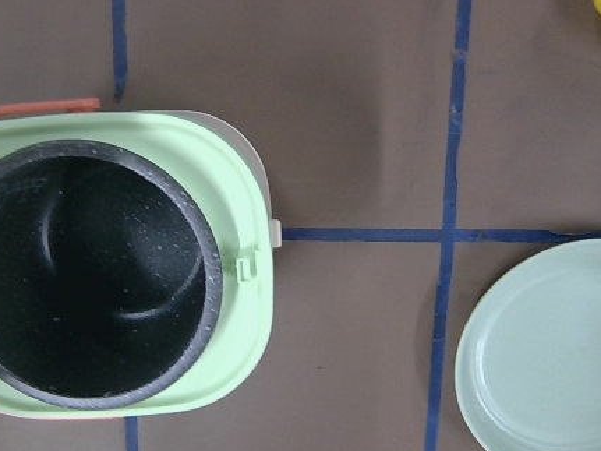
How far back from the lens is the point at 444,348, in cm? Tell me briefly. It's about 51.3 centimeters away.
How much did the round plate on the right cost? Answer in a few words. Can't tell from the photo.
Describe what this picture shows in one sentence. Seen from above, an open pale green cooker with a dark, empty inner pot sits on the left and a pale round plate sits on the right, on a brown surface crossed by blue lines.
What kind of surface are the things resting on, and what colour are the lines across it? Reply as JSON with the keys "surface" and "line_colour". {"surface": "brown, flat surface", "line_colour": "blue"}
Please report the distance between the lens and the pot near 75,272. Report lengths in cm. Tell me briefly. Somewhere near 42.1 centimeters.
